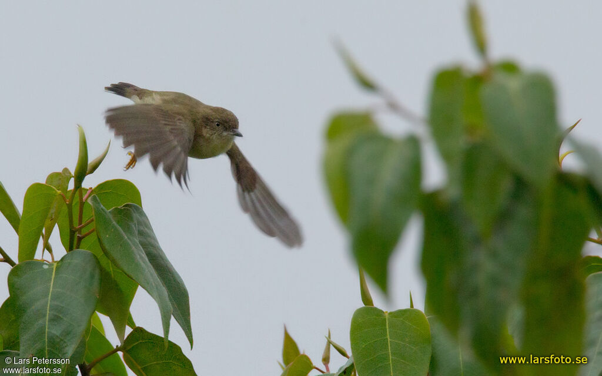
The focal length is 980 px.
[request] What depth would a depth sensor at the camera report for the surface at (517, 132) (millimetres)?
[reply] 199 mm
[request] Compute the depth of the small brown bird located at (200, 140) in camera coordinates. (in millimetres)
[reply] 432 mm
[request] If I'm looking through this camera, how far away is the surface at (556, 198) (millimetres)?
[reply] 207 mm
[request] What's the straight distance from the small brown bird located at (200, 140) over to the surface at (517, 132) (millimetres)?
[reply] 250 mm
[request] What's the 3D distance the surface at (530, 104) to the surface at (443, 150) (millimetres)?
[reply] 20 mm
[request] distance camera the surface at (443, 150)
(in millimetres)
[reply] 201 mm
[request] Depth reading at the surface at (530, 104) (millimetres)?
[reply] 200 mm
